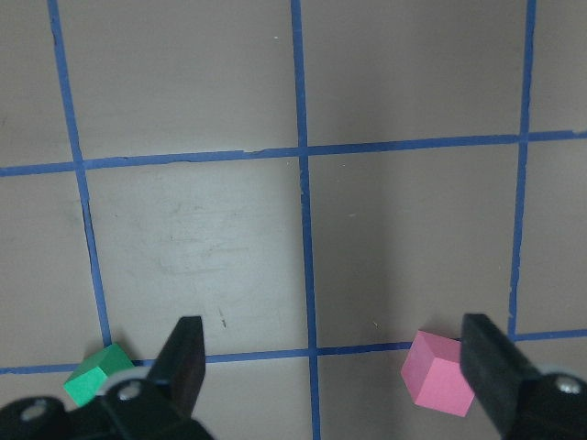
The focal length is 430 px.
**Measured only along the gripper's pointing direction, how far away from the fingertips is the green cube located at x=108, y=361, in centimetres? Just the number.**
28.0

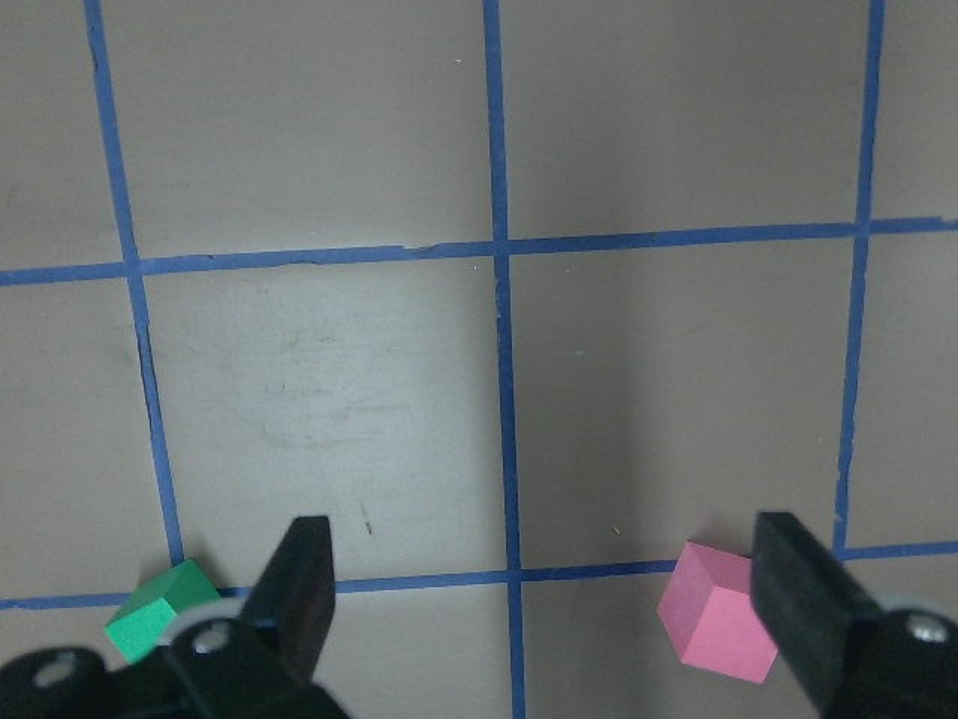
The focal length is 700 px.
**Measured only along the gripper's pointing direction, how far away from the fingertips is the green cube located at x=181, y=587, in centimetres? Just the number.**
28.1

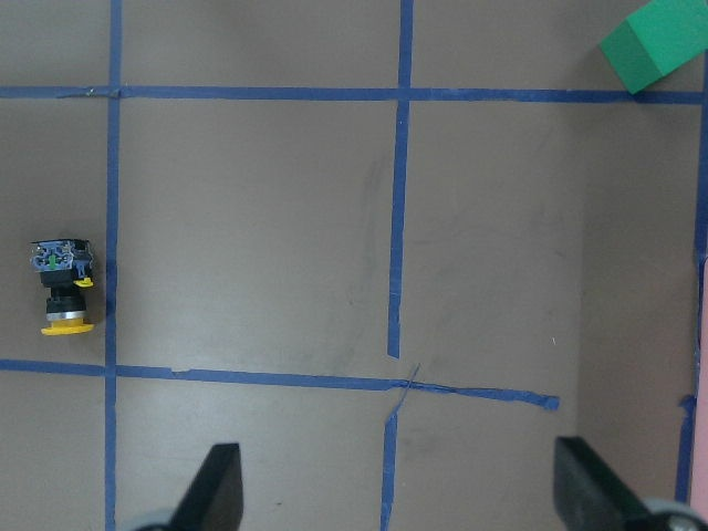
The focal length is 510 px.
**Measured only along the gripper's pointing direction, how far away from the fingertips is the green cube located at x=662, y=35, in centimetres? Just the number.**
20.5

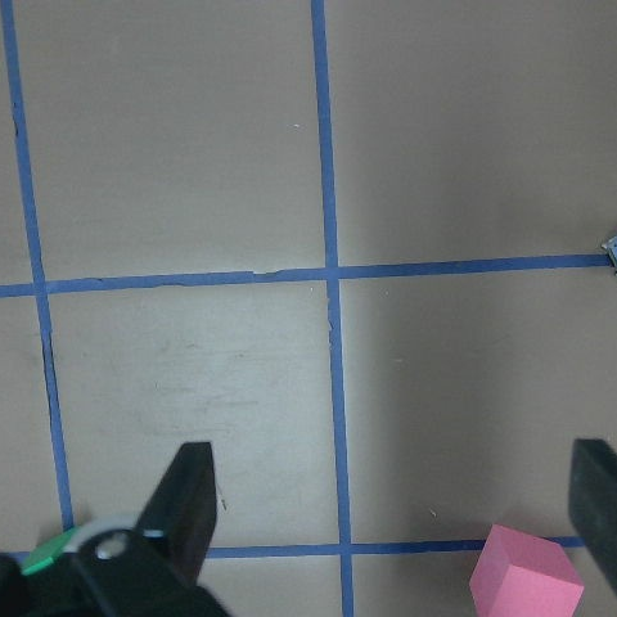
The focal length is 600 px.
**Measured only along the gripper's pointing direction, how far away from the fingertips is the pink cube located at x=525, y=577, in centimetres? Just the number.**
25.5

